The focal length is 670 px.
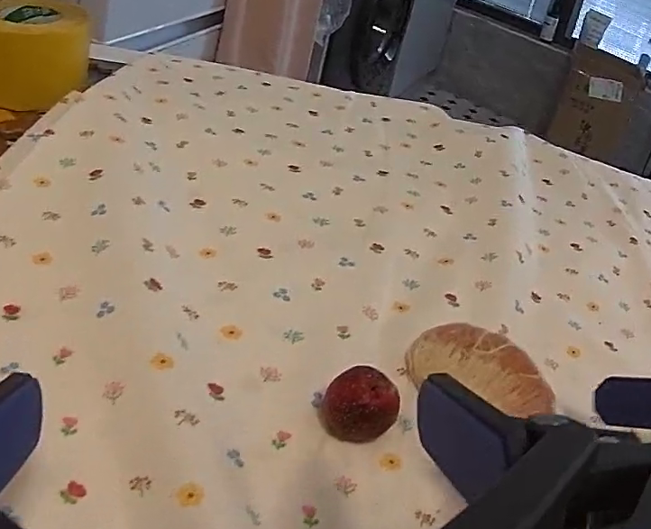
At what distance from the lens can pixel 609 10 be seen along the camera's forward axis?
248.3cm

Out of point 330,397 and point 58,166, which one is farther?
point 58,166

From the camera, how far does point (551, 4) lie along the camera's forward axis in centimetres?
256.1

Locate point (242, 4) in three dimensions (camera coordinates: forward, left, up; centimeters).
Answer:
(110.6, 13.7, 45.2)

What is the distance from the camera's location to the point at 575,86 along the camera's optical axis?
2.316 m

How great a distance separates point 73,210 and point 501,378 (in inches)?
7.39

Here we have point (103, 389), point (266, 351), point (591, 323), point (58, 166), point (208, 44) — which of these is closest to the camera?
point (103, 389)

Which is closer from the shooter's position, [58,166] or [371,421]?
[371,421]

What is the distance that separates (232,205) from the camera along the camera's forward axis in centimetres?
32.3

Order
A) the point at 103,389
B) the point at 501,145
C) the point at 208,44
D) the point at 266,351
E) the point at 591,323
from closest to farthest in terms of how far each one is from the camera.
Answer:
the point at 103,389
the point at 266,351
the point at 591,323
the point at 501,145
the point at 208,44

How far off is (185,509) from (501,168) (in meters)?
0.315

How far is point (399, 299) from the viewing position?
0.980 feet

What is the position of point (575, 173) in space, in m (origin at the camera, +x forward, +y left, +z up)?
(0.467, -0.185, 0.064)

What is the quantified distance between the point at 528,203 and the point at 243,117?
0.607ft

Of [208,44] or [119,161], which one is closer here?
[119,161]

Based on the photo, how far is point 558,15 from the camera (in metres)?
2.545

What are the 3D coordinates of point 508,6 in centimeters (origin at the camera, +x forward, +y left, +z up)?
(264.3, -80.6, 107.4)

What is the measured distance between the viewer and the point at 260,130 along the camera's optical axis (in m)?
0.401

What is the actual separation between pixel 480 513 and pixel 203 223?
9.73 inches

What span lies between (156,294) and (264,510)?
89mm

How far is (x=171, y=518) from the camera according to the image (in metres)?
0.176

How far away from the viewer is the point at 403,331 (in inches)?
10.99

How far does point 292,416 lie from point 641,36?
279.9 centimetres
